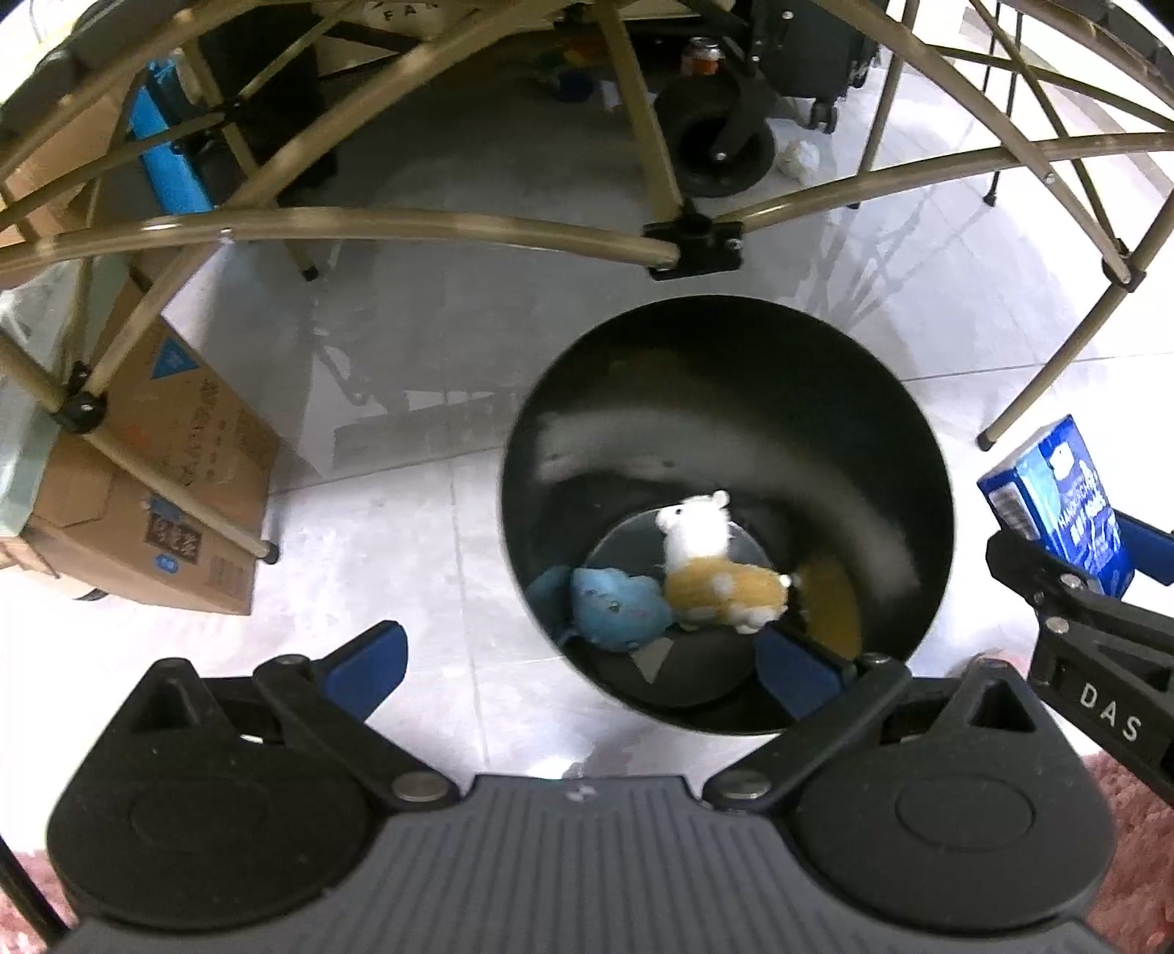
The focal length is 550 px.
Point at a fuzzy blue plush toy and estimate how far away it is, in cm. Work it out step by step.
Position in the image: (617, 610)
Endpoints: (621, 571), (621, 652)
Size in the image = 652 − 571 = 81 px
Real size ≈ 6.7 cm
Distance = focal length × real size ÷ size in the image = 550 × 6.7 ÷ 81 = 45.5 cm
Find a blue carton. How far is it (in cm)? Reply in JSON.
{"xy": [1045, 492], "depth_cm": 13.4}
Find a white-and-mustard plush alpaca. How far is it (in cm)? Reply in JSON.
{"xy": [706, 588], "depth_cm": 42.6}
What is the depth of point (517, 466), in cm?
25.5
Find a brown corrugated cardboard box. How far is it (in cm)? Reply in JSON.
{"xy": [124, 528], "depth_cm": 32.0}
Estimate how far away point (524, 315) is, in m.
0.62
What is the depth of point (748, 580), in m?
0.43
